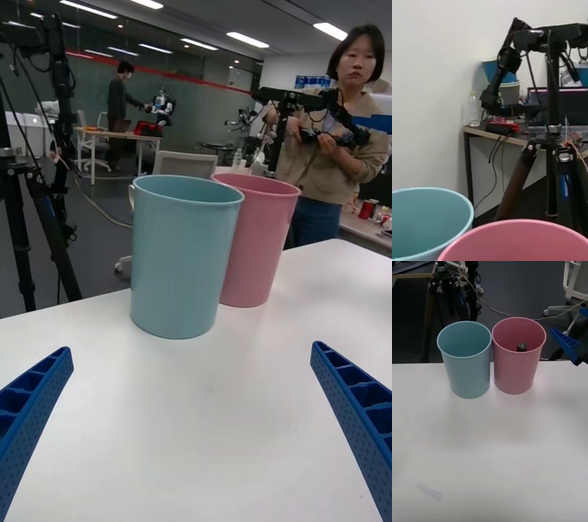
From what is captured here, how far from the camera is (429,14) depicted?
5.777 feet

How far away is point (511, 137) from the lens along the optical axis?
175.8 cm

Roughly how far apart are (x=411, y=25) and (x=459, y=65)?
365 mm

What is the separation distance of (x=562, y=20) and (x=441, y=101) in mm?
1321

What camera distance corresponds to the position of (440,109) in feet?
6.24

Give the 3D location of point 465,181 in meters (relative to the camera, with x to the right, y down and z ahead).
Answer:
(-0.155, 0.328, 2.127)

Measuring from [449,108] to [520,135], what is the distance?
1.516 ft

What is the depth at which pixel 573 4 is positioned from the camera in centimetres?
272.5

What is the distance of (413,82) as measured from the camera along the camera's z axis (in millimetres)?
1751

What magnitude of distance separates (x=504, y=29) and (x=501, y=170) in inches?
37.53

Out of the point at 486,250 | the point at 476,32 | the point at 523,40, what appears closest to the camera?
the point at 486,250

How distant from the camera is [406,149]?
1.78 m

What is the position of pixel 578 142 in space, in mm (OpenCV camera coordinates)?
(214, 30, 797)

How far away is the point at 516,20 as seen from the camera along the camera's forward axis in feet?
3.12

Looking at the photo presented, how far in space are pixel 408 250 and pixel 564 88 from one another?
5.179 feet

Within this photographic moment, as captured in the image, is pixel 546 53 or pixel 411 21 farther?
pixel 411 21

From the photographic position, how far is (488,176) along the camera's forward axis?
2.27m

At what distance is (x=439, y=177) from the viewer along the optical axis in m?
1.97

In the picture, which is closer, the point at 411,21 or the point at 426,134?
the point at 411,21

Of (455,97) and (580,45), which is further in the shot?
(455,97)

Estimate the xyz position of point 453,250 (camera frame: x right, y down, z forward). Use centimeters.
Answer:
(-3.8, 12.4, 34.2)

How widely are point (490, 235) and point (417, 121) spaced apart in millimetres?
1485

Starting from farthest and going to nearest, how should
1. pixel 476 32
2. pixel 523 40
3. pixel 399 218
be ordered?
1. pixel 476 32
2. pixel 523 40
3. pixel 399 218
